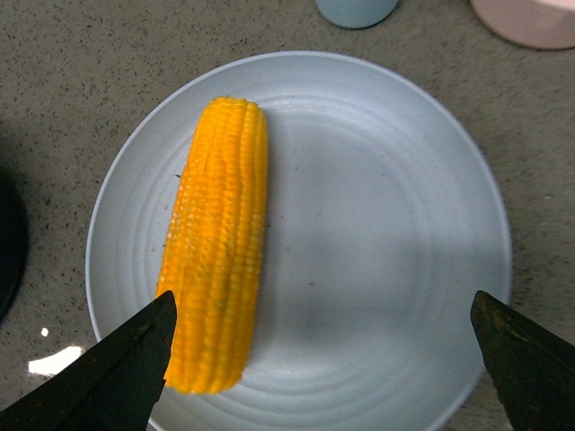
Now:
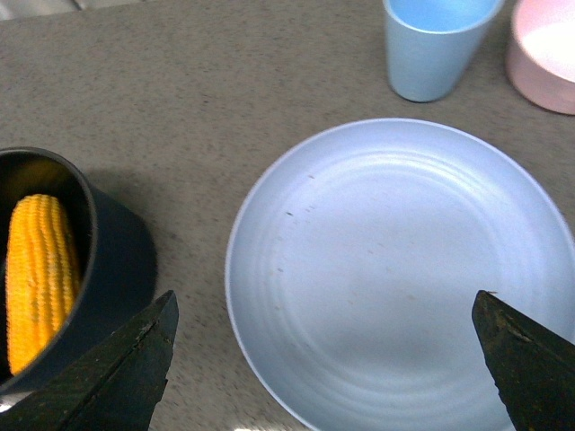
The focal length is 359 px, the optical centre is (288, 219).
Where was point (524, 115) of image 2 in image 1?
[480, 48]
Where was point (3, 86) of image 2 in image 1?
out of view
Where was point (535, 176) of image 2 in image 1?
[483, 130]
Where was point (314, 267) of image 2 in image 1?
hidden
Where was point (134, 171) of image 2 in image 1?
[2, 117]
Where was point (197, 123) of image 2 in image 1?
[78, 55]
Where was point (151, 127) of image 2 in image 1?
[23, 59]
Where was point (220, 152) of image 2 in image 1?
[105, 94]
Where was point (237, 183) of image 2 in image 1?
[123, 135]
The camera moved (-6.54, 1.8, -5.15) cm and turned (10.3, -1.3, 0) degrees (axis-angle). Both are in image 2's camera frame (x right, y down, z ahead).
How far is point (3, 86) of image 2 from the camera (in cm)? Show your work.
Match in image 1: out of view, so can't triangulate
Depth ≈ 41.0 cm
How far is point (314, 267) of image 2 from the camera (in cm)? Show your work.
Match in image 1: hidden, so can't triangulate
Depth ≈ 26.4 cm
